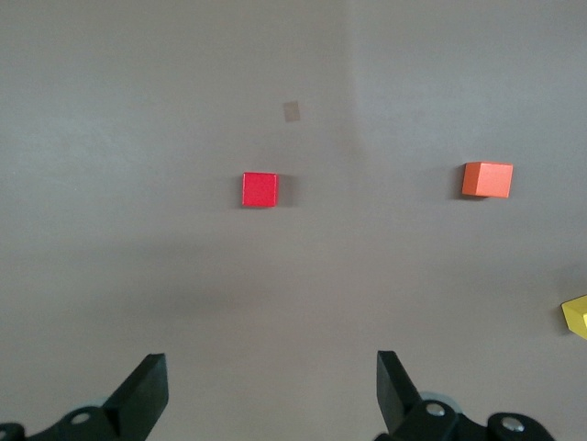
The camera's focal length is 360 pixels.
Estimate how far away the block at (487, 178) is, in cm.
53.5
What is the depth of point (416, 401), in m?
0.114
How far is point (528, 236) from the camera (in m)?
0.569
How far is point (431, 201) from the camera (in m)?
0.564
